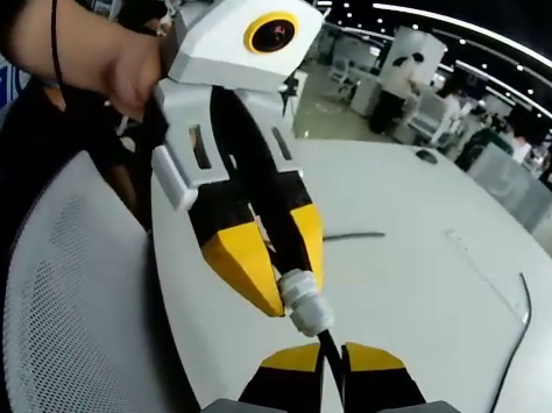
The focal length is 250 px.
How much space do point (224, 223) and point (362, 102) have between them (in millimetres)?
4293

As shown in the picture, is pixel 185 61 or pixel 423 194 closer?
pixel 185 61

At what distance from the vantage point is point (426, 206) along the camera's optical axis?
557 millimetres

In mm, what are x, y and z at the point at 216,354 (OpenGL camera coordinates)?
(-73, -158, -231)

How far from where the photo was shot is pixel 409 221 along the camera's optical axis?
0.487m

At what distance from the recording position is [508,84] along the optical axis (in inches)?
108.01

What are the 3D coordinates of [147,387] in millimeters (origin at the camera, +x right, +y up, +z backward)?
(-148, -180, -180)

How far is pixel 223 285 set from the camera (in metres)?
0.304

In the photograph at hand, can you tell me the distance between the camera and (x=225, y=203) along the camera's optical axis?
0.105 metres

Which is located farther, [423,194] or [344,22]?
[344,22]

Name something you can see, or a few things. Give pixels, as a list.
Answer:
- thin black cable (332, 344)

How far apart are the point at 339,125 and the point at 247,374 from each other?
3443 millimetres

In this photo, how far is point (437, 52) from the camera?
136.44 inches

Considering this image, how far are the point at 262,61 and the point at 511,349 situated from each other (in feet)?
1.840

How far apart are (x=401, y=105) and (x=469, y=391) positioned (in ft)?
11.727

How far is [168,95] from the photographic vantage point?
10.4 centimetres

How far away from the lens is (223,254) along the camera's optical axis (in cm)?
10.1

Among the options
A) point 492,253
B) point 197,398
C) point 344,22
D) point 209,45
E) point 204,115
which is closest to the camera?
point 209,45
